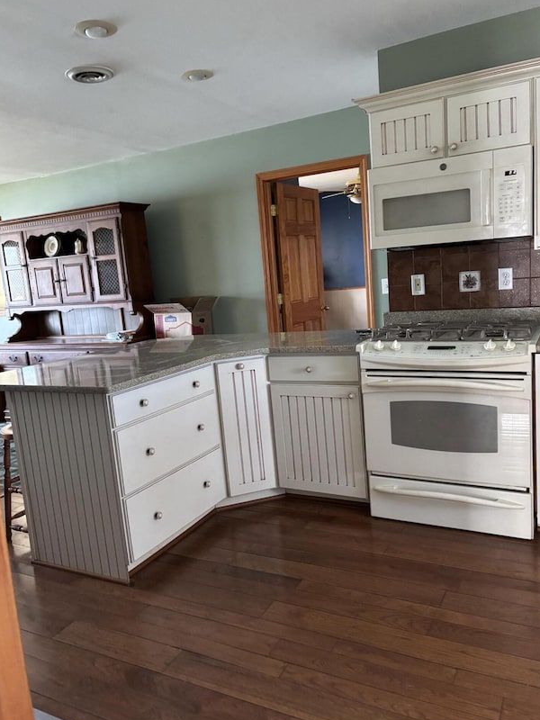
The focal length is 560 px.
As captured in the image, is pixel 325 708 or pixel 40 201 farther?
pixel 40 201

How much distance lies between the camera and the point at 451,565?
230 centimetres

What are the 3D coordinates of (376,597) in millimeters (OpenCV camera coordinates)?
(405, 900, 2124)

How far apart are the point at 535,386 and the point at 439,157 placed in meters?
1.21

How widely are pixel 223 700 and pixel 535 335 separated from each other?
6.40 ft

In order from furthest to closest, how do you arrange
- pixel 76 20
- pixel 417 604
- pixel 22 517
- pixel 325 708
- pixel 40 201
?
pixel 40 201, pixel 22 517, pixel 76 20, pixel 417 604, pixel 325 708

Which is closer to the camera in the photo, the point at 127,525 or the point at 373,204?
the point at 127,525

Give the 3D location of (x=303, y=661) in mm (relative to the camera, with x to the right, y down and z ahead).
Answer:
(109, 974, 1810)

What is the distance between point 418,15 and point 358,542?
2519 millimetres

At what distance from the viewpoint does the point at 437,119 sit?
2702mm

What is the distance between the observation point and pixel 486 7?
263 centimetres

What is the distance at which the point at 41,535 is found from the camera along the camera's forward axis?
8.41 feet

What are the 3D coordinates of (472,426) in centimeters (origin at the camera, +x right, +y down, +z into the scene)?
(89, 29, 246)

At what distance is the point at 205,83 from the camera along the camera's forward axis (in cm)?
334

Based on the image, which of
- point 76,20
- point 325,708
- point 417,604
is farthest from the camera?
point 76,20

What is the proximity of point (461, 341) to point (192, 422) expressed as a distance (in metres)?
1.32

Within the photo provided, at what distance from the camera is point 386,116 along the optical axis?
282cm

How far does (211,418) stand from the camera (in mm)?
2869

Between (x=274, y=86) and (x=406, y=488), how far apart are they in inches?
101

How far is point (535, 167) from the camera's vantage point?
2.54 meters

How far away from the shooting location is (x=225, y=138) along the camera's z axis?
15.4 ft

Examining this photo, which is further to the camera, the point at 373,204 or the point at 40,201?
the point at 40,201

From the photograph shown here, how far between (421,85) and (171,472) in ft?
7.28
